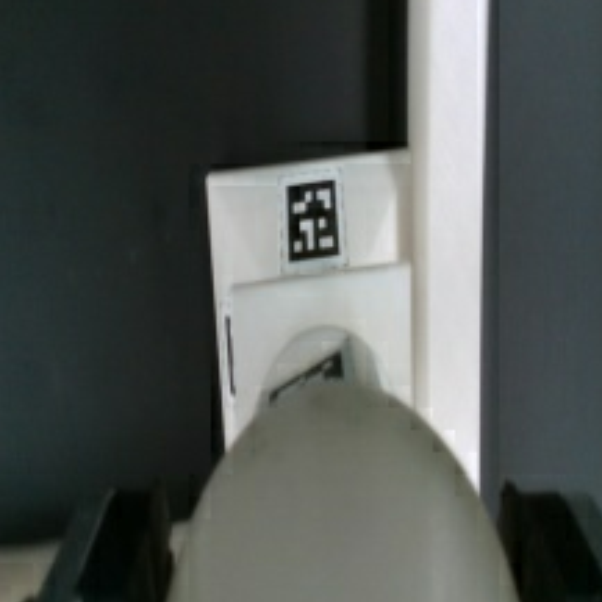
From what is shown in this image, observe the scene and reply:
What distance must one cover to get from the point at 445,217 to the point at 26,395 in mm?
187

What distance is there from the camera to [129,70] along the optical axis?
184mm

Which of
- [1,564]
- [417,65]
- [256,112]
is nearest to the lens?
[417,65]

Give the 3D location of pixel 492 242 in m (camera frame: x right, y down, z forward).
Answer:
(0.086, -0.015, 0.196)

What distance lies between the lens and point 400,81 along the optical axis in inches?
7.33

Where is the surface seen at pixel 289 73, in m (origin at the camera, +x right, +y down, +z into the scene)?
(-0.005, -0.054, 0.185)

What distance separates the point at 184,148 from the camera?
0.188 m

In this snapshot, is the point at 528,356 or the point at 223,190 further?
the point at 528,356

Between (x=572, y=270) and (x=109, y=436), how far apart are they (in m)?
0.216

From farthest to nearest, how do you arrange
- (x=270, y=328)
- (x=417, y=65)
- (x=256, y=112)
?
1. (x=256, y=112)
2. (x=417, y=65)
3. (x=270, y=328)

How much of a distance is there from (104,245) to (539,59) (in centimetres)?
19.3

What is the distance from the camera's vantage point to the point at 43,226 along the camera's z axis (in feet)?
0.627

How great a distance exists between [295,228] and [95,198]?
0.288ft

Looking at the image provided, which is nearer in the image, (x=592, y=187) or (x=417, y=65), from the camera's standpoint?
(x=417, y=65)

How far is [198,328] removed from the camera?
19.9 cm

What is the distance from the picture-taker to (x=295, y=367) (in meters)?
0.134

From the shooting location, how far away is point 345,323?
13.6cm

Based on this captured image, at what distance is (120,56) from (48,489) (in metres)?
0.118

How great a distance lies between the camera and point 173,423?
204mm

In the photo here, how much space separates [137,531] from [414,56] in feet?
0.452

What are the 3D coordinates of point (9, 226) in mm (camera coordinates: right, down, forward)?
(-126, -18, 191)

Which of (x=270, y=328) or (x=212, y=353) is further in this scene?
(x=212, y=353)

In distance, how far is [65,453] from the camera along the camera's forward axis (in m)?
0.205
